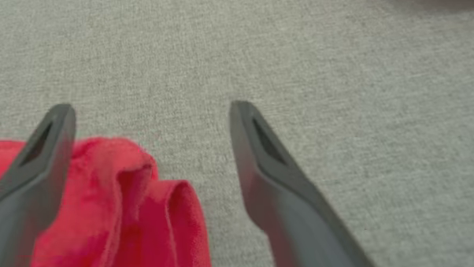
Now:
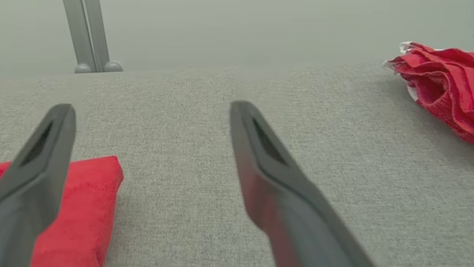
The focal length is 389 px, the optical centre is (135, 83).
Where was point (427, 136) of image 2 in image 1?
out of view
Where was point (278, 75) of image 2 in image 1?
out of view
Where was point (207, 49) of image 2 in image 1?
out of view
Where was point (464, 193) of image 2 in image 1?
[417, 53]
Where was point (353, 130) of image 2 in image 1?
out of view
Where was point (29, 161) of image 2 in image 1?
on the gripper
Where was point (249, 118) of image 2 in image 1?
on the gripper
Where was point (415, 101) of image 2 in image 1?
out of view
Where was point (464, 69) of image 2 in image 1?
out of view
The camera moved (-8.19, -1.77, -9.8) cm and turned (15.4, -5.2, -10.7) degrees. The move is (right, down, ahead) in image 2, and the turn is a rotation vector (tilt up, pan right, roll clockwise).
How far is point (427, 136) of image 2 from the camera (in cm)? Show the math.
Same point in image 1: out of view, so can't triangulate
Depth ≈ 31.1 cm
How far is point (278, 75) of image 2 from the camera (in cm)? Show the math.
Same point in image 1: out of view, so can't triangulate
Depth ≈ 44.3 cm
